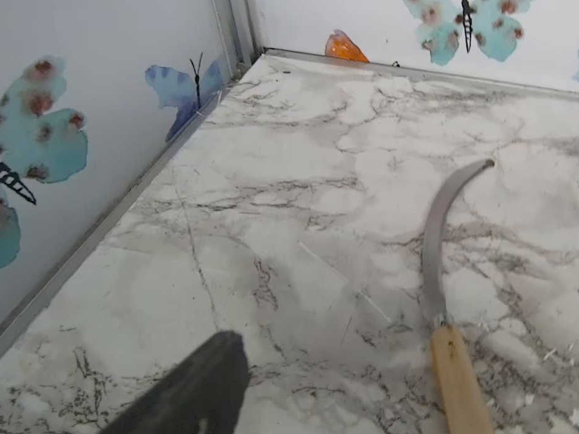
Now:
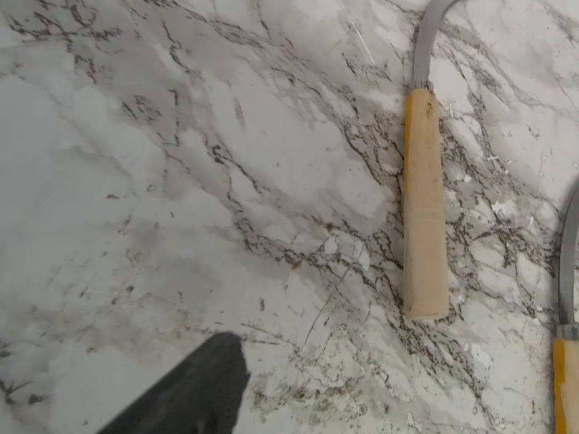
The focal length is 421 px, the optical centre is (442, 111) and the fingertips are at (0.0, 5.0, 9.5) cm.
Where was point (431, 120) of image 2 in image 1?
[457, 361]
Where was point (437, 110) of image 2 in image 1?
[465, 339]
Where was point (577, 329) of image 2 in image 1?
out of view
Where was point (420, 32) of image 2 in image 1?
[425, 257]
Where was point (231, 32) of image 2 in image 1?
[249, 376]
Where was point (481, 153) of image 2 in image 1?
[534, 355]
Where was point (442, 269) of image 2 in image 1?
out of view
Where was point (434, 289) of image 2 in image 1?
out of view
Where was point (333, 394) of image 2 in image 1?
out of view
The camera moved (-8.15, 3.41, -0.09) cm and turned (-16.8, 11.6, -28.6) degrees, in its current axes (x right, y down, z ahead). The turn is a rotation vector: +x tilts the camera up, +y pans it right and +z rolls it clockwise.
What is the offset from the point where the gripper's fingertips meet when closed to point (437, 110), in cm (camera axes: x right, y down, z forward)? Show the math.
Match in image 1: (465, 339)
Lens distortion: small
Without the rotation = (465, 339) rotated by (16.8, -11.6, 28.6) degrees = (308, 171)
Shift in x = 308 − 437 = -129 px
Pixels from centre = 308 − 442 = -134 px
Depth = (focal length × move right − pixels from centre × move ahead) ÷ shift = (421 × (-8.15) − (-134) × (-0.09)) ÷ (-129) = (-3431.15 − 12.06) ÷ (-129) = -3443.21 ÷ (-129) = 26.7 cm
Right of the camera = (x − centre x) × depth ÷ focal length = (437 − 442) × 26.7 ÷ 421 = -0.3 cm
Down from the camera = (y − centre y) × depth ÷ focal length = (110 − 111) × 26.7 ÷ 421 = -0.1 cm
From the fingertips = (right, down, depth) − fingertips = (-0.3, -0.1, 26.7) − (0.0, 5.0, 9.5) = (-0.3, -5.1, 17.2) cm
Is that point where the fingertips would close? no
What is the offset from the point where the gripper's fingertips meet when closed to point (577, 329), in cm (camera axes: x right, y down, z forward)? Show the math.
Match in image 1: out of view, so can't triangulate
Depth ≈ 26.1 cm
Right of the camera ≈ 8.3 cm
Down from the camera ≈ 12.6 cm
From the fingertips = (right, down, depth) − fingertips = (8.3, 12.6, 26.1) − (0.0, 5.0, 9.5) = (8.3, 7.6, 16.6) cm
Is that point where the fingertips would close? no
